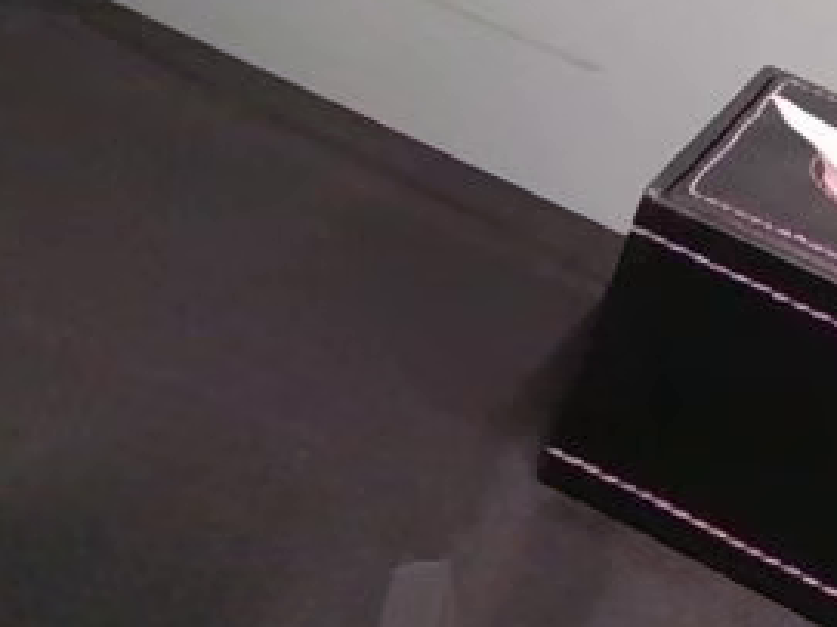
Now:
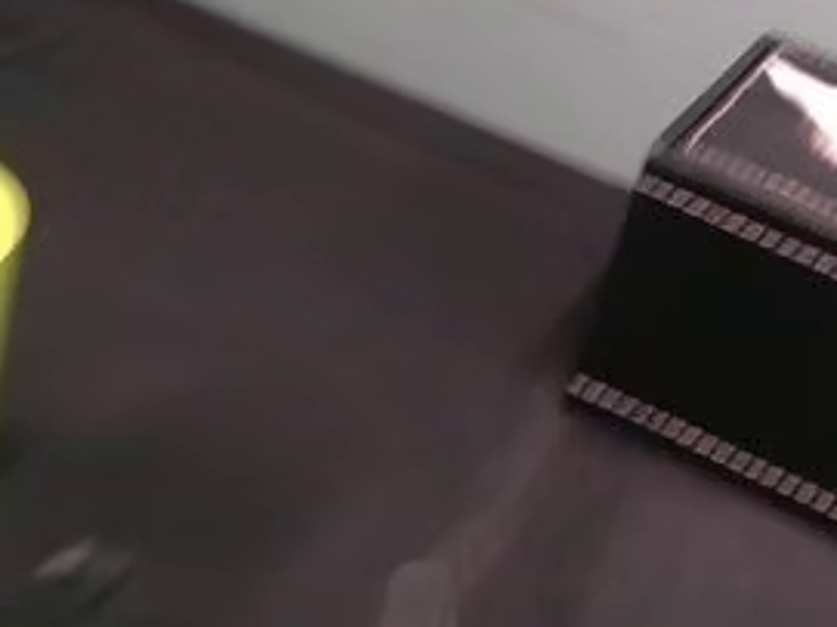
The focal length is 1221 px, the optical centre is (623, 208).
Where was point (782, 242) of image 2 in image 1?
[797, 295]
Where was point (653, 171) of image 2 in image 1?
[650, 212]
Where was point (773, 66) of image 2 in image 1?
[778, 101]
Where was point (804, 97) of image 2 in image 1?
[814, 136]
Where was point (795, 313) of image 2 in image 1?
[805, 378]
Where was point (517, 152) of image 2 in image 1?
[489, 189]
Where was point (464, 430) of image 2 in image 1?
[427, 503]
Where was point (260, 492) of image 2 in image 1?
[190, 577]
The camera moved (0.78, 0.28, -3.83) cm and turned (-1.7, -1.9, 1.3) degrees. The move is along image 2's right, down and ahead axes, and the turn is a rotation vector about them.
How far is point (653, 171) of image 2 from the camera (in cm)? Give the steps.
In image 1: (650, 212)
Lens distortion: small
Corrected for the turn = (650, 212) rotated by (1.7, 1.9, -1.3) degrees = (690, 175)
Parallax in x = 690 - 653 = 37 px
Pixels from centre = 690 - 623 = 67 px
Depth = (focal length * move right - pixels from centre * move ahead) / parallax = (1221 * 0.78 - 67 * (-3.83)) / 37 = (952.38 - (-256.61)) / 37 = 1208.99 / 37 = 32.7 cm
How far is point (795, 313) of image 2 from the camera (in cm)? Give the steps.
In image 1: (805, 378)
Lens distortion: small
Corrected for the turn = (805, 378) rotated by (1.7, 1.9, -1.3) degrees = (849, 337)
Parallax in x = 849 - 795 = 54 px
Pixels from centre = 849 - 623 = 226 px
Depth = (focal length * move right - pixels from centre * move ahead) / parallax = (1221 * 0.78 - 226 * (-3.83)) / 54 = (952.38 - (-865.58)) / 54 = 1817.96 / 54 = 33.7 cm
